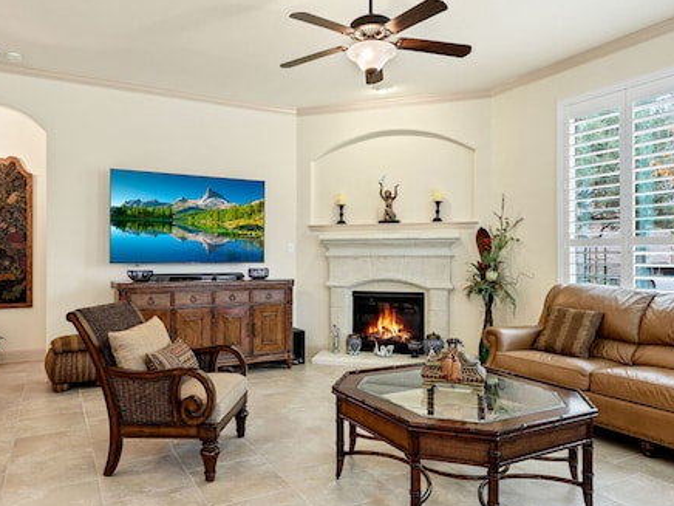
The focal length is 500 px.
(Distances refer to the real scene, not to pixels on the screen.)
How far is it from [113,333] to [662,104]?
4.48 m

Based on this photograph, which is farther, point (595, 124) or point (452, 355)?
point (595, 124)

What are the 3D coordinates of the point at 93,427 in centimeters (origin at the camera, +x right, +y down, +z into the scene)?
(-178, 127, 366)

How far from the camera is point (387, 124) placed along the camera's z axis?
19.8ft

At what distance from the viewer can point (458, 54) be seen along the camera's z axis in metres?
3.24

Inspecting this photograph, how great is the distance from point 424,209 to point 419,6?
136 inches

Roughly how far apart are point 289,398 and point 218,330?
124cm

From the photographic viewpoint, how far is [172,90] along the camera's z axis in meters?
5.56

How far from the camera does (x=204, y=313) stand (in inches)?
205

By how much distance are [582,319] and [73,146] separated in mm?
5065

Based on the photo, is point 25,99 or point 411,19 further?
point 25,99

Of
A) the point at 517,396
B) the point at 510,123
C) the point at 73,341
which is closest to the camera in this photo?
the point at 517,396

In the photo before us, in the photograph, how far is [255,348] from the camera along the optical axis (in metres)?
5.47

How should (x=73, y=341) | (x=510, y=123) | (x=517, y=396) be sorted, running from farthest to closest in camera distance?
1. (x=510, y=123)
2. (x=73, y=341)
3. (x=517, y=396)

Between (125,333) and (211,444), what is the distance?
32.4 inches

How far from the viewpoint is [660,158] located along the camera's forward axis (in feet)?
13.6

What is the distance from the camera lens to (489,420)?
91.5 inches

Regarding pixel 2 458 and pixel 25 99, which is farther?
pixel 25 99

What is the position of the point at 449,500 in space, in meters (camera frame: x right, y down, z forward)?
(0.57, 1.27, 2.60)

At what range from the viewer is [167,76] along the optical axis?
5.15m

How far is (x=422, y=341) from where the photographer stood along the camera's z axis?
589 centimetres

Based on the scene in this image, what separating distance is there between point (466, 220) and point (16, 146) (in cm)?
539

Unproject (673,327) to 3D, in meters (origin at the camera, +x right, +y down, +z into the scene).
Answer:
(2.39, 0.53, 3.63)
